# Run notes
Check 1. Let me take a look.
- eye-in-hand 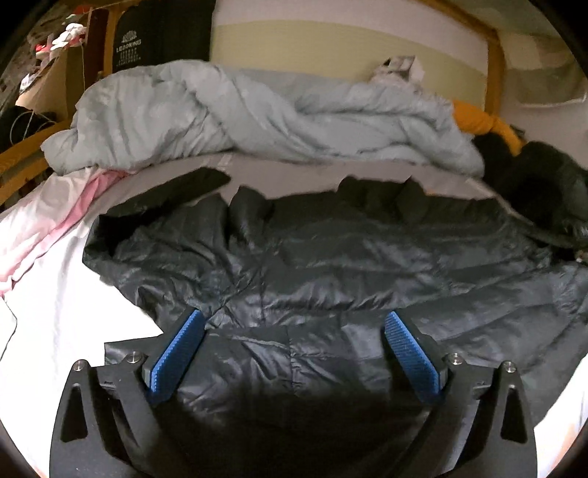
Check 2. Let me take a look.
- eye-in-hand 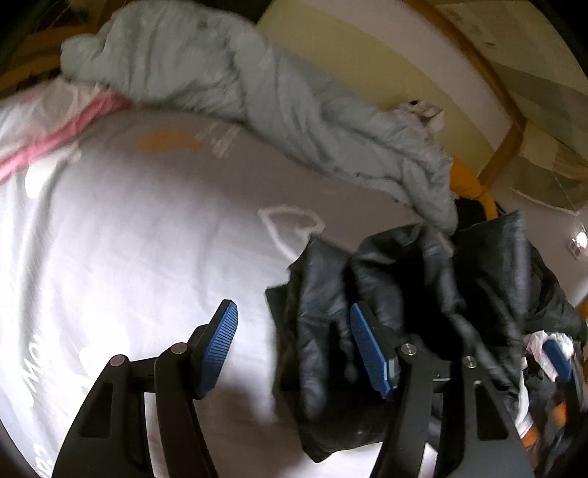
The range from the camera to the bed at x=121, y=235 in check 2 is 18.0cm.
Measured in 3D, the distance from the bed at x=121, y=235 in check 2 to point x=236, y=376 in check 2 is 17.2cm.
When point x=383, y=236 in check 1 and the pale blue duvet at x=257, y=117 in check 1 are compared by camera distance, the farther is the pale blue duvet at x=257, y=117 in check 1.
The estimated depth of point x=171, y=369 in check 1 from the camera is 7.4cm.
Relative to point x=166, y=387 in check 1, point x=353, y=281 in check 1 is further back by 13.5cm.
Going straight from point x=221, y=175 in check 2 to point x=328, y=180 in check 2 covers 28.6cm.
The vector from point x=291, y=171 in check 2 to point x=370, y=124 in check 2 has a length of 31.5cm.
